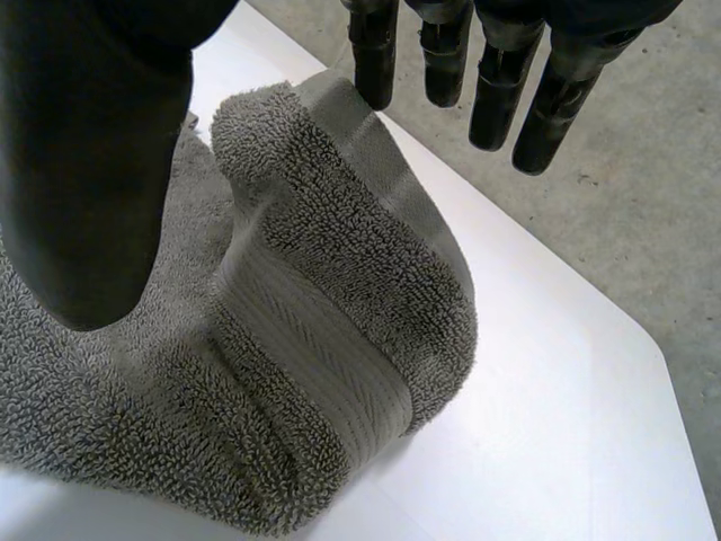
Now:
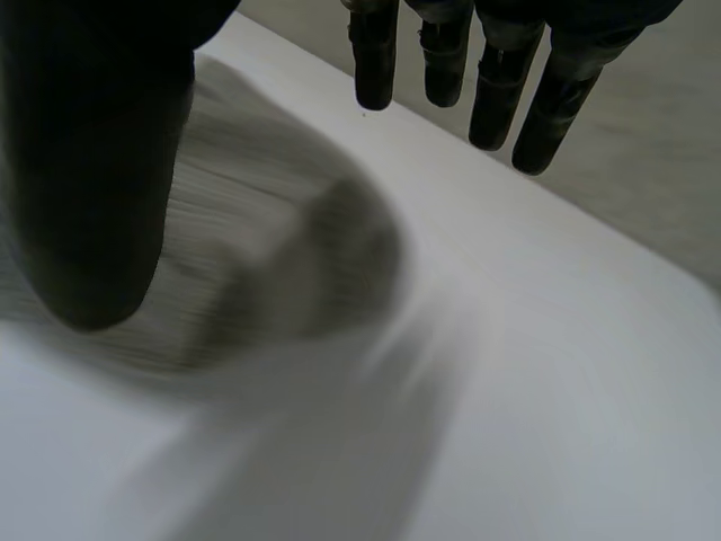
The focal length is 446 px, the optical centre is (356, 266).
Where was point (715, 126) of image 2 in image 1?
[682, 193]
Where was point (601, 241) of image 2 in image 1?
[566, 285]
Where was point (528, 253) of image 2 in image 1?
[502, 289]
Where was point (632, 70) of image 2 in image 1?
[616, 128]
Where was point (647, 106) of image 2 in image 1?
[625, 164]
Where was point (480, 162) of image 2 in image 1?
[464, 191]
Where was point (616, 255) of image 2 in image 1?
[579, 300]
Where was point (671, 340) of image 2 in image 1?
[621, 390]
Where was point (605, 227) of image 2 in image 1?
[571, 270]
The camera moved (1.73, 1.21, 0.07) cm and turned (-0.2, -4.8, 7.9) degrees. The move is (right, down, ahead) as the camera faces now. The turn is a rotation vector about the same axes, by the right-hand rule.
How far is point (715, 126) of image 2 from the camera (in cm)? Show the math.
Match in image 1: (682, 193)
Lens distortion: small
Without the rotation = (682, 193) rotated by (0.2, 4.8, -7.9) degrees = (729, 137)
Shift in x = 729 - 715 = 14 px
Pixels from centre = 729 - 356 = 373 px
Depth = (focal length * move right - pixels from centre * move ahead) / shift = (446 * 1.73 - 373 * 0.07) / 14 = (771.58 - 26.11) / 14 = 745.47 / 14 = 53.2 cm
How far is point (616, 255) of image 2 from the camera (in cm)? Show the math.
Match in image 1: (579, 300)
Lens distortion: small
Without the rotation = (579, 300) rotated by (0.2, 4.8, -7.9) degrees = (630, 265)
Shift in x = 630 - 616 = 14 px
Pixels from centre = 630 - 356 = 274 px
Depth = (focal length * move right - pixels from centre * move ahead) / shift = (446 * 1.73 - 274 * 0.07) / 14 = (771.58 - 19.18) / 14 = 752.4 / 14 = 53.7 cm
